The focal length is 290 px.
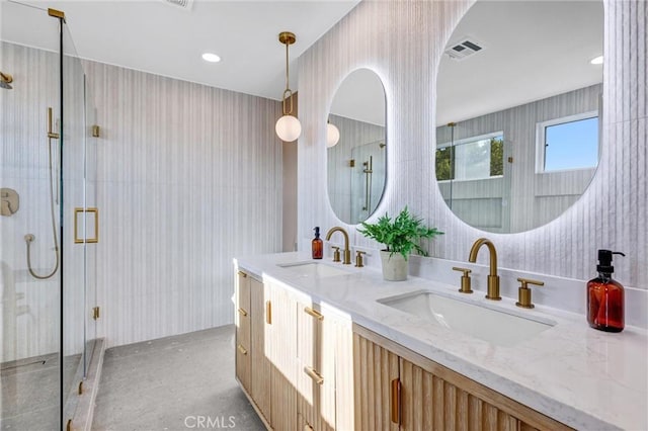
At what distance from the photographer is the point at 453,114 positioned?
1.36 m

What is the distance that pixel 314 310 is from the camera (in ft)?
3.89

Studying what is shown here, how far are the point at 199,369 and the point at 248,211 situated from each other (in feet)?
5.38

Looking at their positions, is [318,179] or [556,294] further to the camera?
[318,179]

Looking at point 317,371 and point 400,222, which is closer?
point 317,371

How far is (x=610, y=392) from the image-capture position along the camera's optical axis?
52cm

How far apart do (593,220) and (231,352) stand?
8.69 ft

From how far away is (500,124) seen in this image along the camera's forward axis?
119cm

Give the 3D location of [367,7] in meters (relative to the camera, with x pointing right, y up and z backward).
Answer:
(0.27, 1.29, -1.82)

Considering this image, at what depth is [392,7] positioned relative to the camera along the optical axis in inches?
64.6

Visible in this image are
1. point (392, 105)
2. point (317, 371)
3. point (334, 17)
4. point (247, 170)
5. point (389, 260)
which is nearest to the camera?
point (317, 371)

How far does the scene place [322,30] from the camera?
2158mm

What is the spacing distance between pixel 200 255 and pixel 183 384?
50.7 inches

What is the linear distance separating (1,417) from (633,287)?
2672 millimetres

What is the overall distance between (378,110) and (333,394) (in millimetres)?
1487

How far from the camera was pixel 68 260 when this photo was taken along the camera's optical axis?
170 centimetres

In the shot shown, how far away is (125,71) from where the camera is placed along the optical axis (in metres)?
2.69

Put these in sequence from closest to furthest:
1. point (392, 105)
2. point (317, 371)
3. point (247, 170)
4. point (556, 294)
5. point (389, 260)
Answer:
point (556, 294)
point (317, 371)
point (389, 260)
point (392, 105)
point (247, 170)

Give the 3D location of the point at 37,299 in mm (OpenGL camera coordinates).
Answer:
(-1594, -471, -1635)

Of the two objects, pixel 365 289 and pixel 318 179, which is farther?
pixel 318 179

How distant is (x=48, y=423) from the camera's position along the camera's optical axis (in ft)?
4.75

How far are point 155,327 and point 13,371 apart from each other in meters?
1.26

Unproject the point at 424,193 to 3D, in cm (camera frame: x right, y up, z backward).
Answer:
(51, 11, -148)
